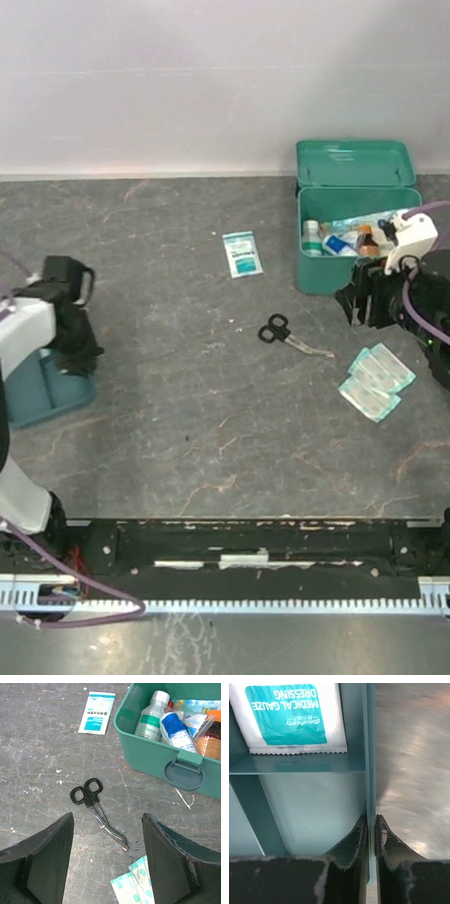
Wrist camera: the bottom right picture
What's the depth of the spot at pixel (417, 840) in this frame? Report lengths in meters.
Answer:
0.168m
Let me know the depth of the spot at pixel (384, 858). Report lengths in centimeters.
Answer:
6.9cm
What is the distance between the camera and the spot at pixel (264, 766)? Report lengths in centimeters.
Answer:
12.8cm
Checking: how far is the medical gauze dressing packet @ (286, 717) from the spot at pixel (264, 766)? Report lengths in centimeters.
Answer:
3.2cm
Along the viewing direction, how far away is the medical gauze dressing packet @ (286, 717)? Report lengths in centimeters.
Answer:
12.1cm
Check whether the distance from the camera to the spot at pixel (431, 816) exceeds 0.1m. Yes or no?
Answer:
Yes
